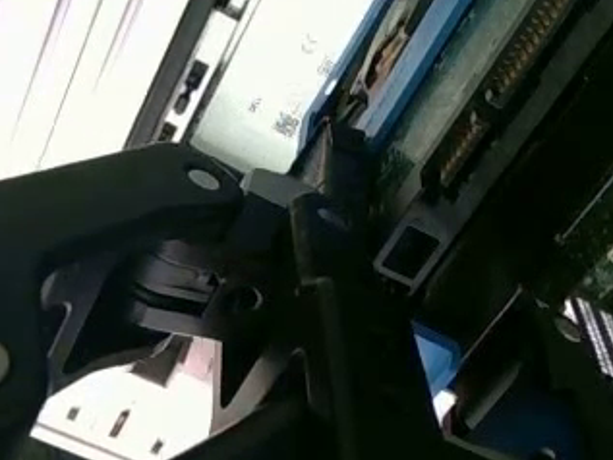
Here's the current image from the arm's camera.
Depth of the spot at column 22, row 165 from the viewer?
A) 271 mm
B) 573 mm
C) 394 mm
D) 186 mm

B) 573 mm

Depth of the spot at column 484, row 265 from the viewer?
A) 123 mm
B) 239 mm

A) 123 mm

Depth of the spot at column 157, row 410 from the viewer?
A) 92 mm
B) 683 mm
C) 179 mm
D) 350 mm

B) 683 mm

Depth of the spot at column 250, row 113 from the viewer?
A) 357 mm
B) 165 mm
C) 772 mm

A) 357 mm

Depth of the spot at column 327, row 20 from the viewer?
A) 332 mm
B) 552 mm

A) 332 mm

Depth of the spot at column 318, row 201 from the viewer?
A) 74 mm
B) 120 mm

B) 120 mm

